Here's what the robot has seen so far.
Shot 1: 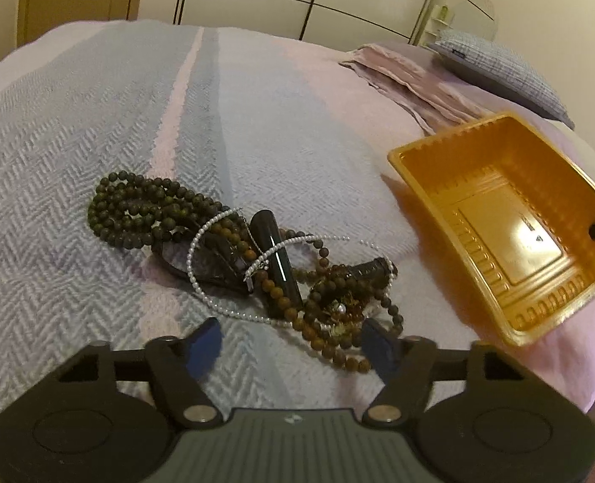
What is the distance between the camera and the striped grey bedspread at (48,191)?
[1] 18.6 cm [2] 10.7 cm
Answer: [1] 18.6 cm
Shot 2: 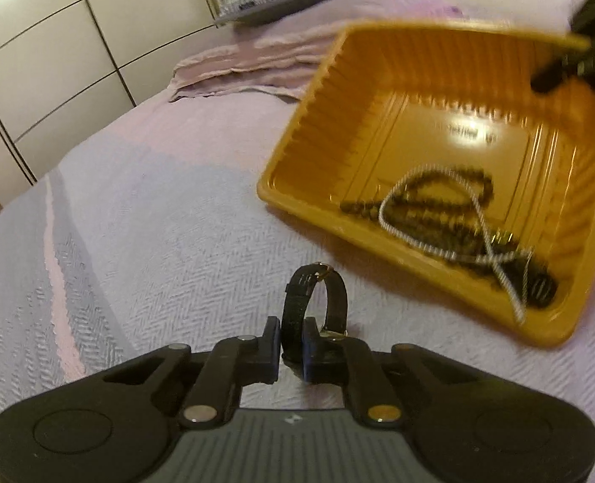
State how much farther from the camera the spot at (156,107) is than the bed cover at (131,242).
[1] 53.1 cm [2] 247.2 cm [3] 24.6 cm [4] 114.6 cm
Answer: [1] 53.1 cm
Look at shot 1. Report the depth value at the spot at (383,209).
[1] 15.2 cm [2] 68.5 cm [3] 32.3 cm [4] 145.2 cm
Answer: [3] 32.3 cm
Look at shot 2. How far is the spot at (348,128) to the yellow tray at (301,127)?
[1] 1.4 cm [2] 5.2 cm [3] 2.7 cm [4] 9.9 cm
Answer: [2] 5.2 cm
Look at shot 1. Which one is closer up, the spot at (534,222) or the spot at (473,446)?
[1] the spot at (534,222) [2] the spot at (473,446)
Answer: [2] the spot at (473,446)
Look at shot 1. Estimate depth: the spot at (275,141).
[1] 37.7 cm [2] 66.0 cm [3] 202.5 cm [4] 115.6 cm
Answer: [1] 37.7 cm
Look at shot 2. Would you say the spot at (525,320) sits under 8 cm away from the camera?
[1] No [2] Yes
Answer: [1] No
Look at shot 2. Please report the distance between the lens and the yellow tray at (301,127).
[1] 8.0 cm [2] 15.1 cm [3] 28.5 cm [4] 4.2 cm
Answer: [3] 28.5 cm
